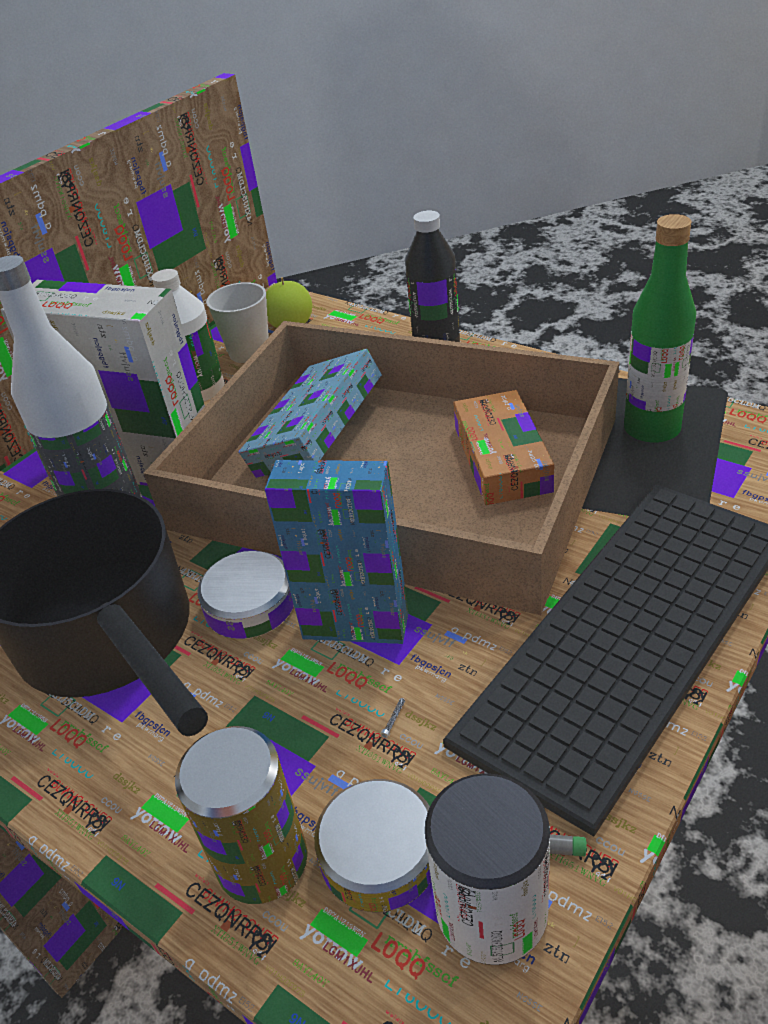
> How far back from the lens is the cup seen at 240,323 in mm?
1124
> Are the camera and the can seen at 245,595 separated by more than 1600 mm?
no
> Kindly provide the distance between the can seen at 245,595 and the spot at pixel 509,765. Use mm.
278
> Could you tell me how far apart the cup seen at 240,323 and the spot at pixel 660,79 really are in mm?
2773
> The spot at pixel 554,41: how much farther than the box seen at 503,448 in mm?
2156
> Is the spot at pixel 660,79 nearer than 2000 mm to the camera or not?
no
